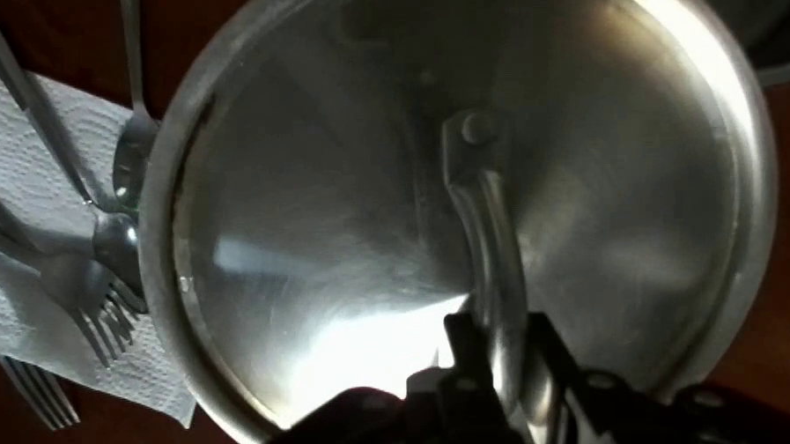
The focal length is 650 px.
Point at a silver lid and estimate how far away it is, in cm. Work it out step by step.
Position in the image: (379, 210)
Edges: (141, 225), (773, 143)
Span in pixels = √((773 − 141)² + (225 − 143)²) = 637 px
Real span ≈ 17.4 cm
Distance from the camera = focal length × real span ÷ span in pixels = 650 × 17.4 ÷ 637 = 17.8 cm
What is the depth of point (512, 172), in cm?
17.7
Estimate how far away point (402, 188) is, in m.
0.178
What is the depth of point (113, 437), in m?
0.358
